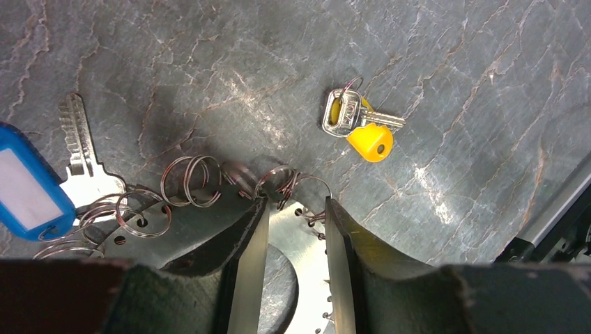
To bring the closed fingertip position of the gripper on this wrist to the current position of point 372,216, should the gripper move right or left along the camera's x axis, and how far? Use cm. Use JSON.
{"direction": "right", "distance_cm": 4.8}

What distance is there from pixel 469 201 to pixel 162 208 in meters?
0.213

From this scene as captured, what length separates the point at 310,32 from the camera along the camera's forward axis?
0.145m

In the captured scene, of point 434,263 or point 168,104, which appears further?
point 434,263

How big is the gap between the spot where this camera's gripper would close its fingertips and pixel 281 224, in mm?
19

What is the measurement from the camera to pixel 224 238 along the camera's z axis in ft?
0.306

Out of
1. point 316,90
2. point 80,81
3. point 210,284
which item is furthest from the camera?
point 316,90

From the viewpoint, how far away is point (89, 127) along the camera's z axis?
11.8 centimetres

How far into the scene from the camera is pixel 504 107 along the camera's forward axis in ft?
0.715

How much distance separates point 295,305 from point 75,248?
4.66 inches

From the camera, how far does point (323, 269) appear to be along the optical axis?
180mm

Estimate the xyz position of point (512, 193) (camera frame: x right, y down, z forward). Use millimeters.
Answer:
(178, 22, 250)

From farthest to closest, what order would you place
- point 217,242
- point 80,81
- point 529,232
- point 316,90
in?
point 529,232 → point 316,90 → point 80,81 → point 217,242

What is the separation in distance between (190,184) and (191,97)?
39 millimetres

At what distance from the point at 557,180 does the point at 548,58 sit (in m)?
0.119

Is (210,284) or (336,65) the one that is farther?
(336,65)

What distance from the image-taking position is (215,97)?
13.4 cm

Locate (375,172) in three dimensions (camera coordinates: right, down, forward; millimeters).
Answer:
(46, 3, 183)

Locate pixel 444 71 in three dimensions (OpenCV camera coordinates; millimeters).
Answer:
(89, -60, 186)

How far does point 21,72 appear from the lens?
10.6 centimetres

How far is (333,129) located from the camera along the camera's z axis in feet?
0.528

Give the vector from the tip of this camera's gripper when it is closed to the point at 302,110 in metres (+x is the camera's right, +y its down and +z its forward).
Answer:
(0.003, -0.048, 0.004)

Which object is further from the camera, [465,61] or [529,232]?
[529,232]

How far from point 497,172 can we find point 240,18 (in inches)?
8.65

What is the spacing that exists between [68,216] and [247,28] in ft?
0.354

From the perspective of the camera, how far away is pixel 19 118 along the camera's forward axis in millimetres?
109

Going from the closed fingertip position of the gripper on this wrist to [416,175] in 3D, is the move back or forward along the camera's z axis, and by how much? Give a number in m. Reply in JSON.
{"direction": "forward", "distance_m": 0.049}
